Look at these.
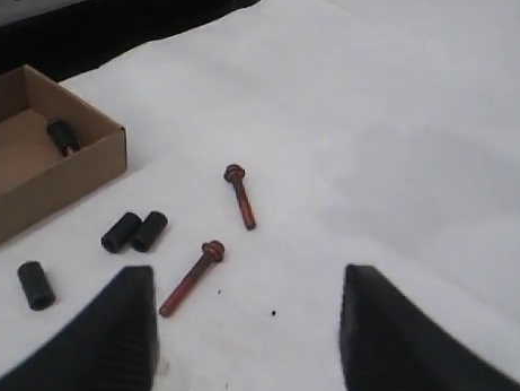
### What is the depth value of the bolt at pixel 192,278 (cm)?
42.0 cm.

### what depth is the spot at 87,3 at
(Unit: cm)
64.9 cm.

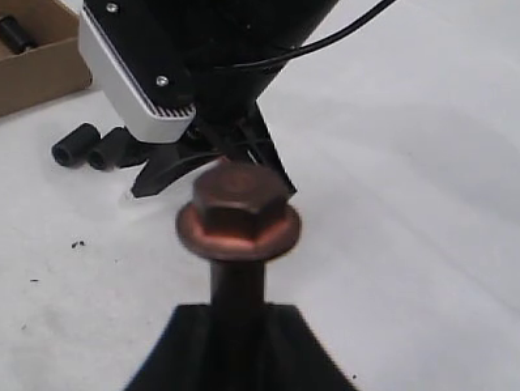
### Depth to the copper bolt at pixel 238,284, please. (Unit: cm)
10.4 cm.

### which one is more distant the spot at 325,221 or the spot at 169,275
The spot at 325,221.

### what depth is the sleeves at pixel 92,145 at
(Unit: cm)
43.9 cm.

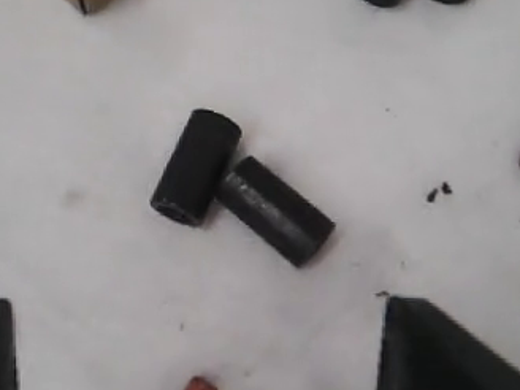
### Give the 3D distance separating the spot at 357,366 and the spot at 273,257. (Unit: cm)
4.1 cm.

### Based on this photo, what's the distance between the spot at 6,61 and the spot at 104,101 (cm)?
4.0 cm.

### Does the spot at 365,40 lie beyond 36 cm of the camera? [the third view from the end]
Yes.

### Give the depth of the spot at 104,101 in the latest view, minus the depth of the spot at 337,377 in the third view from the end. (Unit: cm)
-11.8 cm.

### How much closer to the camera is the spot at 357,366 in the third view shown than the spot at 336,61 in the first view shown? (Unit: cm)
46.4 cm.

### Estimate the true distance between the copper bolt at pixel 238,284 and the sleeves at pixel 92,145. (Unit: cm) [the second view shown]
35.6 cm.

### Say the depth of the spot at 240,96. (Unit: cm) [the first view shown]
62.2 cm.

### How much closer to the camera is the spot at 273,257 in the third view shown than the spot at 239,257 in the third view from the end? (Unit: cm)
20.0 cm.

